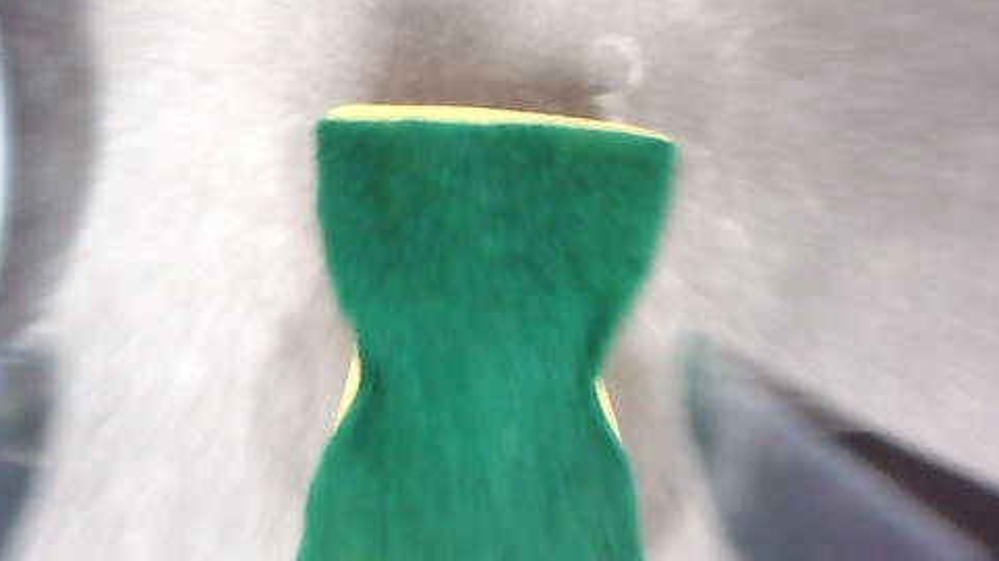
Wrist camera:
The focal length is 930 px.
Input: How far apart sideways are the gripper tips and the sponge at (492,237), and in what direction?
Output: right by 2 centimetres
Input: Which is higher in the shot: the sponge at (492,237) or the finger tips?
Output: the sponge at (492,237)
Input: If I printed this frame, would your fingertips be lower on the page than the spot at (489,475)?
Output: no
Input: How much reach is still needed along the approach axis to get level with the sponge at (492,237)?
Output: 4 centimetres
